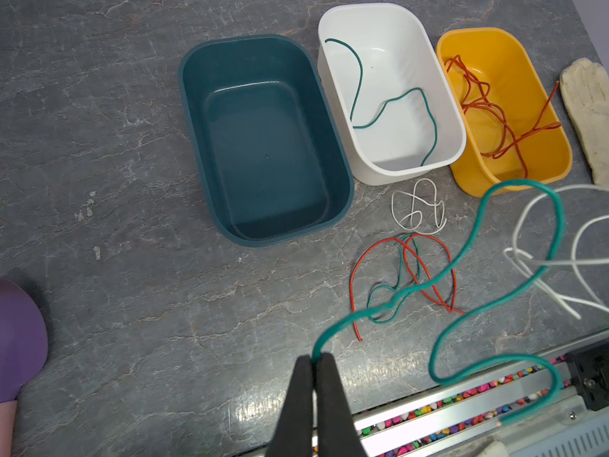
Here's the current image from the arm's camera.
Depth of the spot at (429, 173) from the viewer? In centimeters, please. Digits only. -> 39.5
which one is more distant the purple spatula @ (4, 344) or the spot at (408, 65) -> spot at (408, 65)
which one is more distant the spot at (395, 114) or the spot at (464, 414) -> spot at (395, 114)
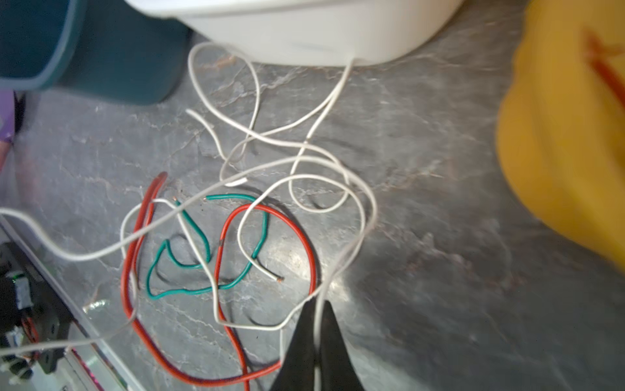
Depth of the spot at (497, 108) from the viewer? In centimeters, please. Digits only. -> 9.2
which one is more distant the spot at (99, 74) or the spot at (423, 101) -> spot at (99, 74)
